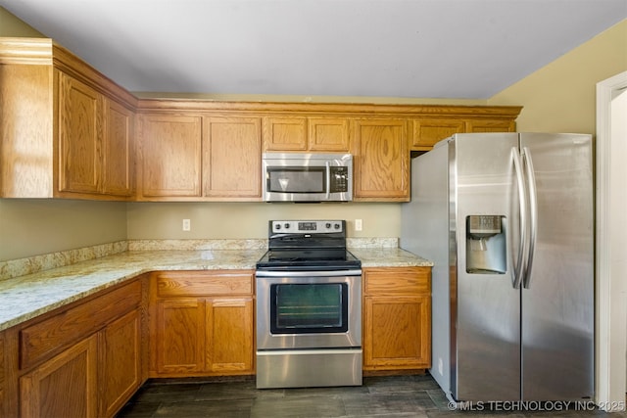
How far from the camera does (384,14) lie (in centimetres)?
162

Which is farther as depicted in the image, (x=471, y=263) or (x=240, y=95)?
(x=240, y=95)

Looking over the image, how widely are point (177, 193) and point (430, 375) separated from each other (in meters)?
2.68

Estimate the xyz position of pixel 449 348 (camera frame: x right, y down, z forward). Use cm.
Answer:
(96, 99, 189)

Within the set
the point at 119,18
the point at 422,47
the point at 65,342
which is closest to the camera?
the point at 65,342

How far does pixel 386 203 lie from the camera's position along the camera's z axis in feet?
9.34

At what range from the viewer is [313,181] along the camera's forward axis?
2.40 m

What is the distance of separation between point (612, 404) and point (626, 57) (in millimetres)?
2283

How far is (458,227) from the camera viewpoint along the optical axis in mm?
1801

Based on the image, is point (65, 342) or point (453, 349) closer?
point (65, 342)

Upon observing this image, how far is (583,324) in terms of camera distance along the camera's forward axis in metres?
1.81

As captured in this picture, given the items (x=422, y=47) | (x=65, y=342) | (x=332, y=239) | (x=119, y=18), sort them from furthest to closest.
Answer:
(x=332, y=239) → (x=422, y=47) → (x=119, y=18) → (x=65, y=342)

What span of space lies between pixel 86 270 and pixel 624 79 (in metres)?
3.72

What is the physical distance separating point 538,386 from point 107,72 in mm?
4107

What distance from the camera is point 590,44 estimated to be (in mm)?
1889

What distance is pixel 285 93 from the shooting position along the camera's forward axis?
271 cm

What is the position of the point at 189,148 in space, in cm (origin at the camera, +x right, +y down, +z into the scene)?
(-112, -55, 241)

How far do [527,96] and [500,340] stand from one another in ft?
6.94

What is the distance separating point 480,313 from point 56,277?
2.73m

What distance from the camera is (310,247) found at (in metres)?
2.70

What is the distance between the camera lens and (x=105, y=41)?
1887 mm

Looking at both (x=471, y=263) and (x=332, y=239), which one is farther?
(x=332, y=239)

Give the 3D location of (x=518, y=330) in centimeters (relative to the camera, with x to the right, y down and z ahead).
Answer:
(137, 81, 179)
